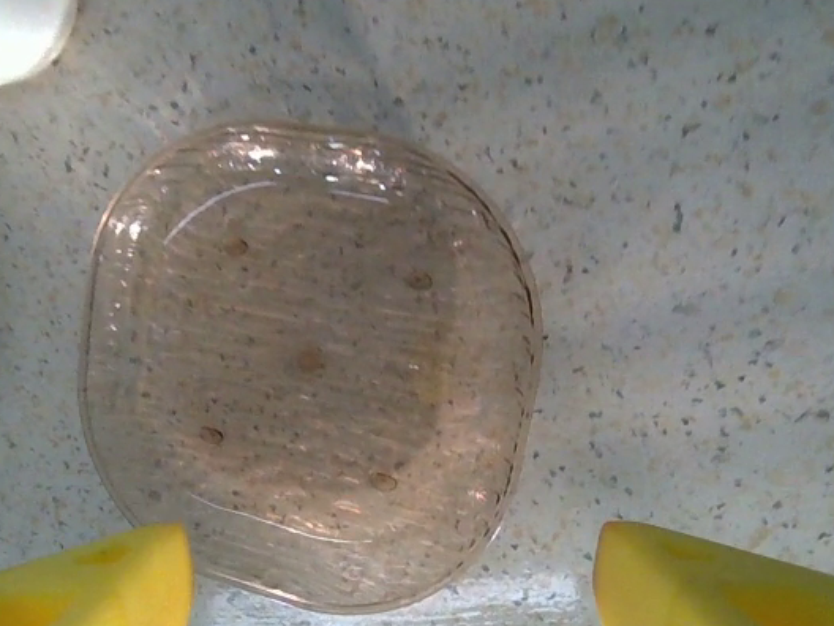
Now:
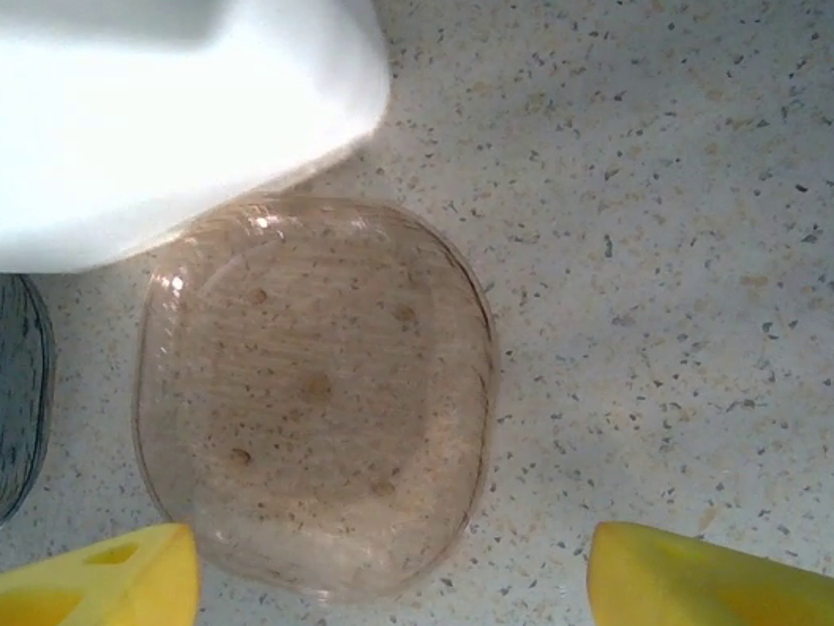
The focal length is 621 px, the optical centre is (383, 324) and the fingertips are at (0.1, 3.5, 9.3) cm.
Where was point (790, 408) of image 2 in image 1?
out of view
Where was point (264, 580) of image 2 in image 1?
[237, 576]
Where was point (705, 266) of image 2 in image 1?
[792, 251]
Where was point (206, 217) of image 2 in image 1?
[174, 145]
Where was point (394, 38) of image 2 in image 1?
out of view
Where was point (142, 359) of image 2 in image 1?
[91, 316]
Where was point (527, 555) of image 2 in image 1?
[548, 565]
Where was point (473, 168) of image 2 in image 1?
[517, 107]
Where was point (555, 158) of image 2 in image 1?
[622, 103]
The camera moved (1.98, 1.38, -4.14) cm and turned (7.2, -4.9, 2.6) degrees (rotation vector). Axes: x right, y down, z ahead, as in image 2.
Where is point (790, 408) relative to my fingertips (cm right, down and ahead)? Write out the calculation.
Match in image 1: out of view, so can't triangulate
Depth by eye ≈ 18.9 cm
Right of the camera ≈ 12.6 cm
Down from the camera ≈ 2.6 cm
From the fingertips = (right, down, depth) − fingertips = (12.6, 2.6, 18.9) − (0.1, 3.5, 9.3) = (12.5, -0.9, 9.6) cm
Between the fingers? no
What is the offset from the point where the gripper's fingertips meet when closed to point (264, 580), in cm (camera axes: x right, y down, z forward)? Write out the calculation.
Match in image 1: (237, 576)
Lens distortion: small
Corrected for the turn = (237, 576) rotated by (-7.2, 4.9, -2.6) degrees = (299, 673)
Shift in y = 673 − 580 = 93 px
Pixels from centre = 673 − 324 = 349 px
Depth = (focal length × move down − pixels from centre × move ahead) / shift = (621 × 1.38 − 349 × (-4.14)) / 93 = (856.98 − (-1444.86)) / 93 = 2301.84 / 93 = 24.8 cm
Right of the camera = (x − centre x) × depth / focal length = (264 − 383) × 24.8 / 621 = -4.8 cm
Down from the camera = (y − centre y) × depth / focal length = (580 − 324) × 24.8 / 621 = 10.2 cm
From the fingertips = (right, down, depth) − fingertips = (-4.8, 10.2, 24.8) − (0.1, 3.5, 9.3) = (-4.9, 6.7, 15.5) cm
Between the fingers? no
